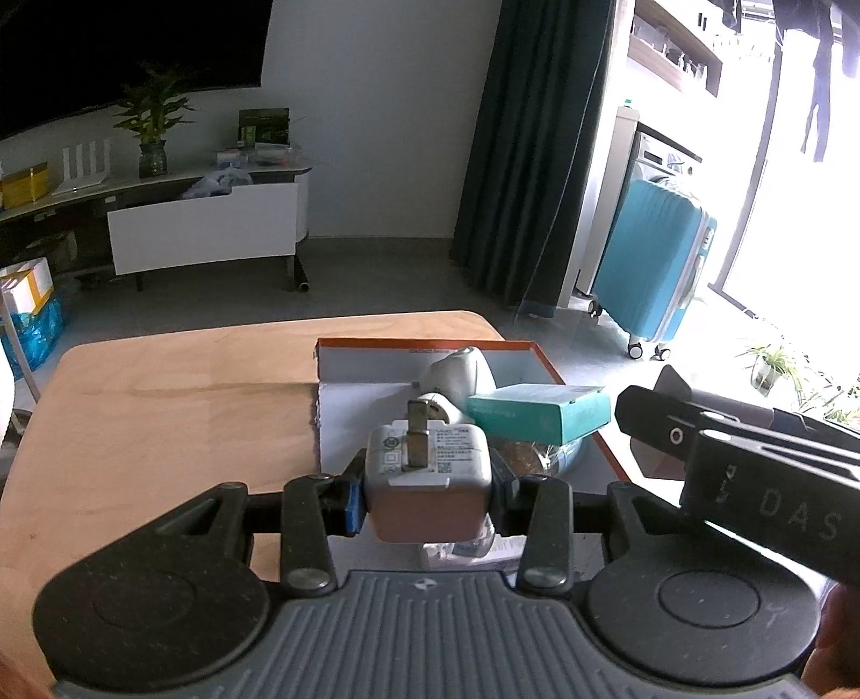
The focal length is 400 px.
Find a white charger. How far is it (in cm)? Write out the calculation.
Position in the image: (428, 476)
Opposite edges: (364, 469), (491, 473)
Span in pixels = √((491 − 364)² + (473 − 469)²) = 127 px
Real span ≈ 3.7 cm
Distance = focal length × real span / span in pixels = 400 × 3.7 / 127 = 11.7 cm
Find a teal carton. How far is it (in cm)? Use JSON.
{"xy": [547, 413], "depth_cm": 25.4}
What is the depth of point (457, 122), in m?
1.381
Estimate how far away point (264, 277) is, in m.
1.324
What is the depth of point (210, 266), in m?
1.339
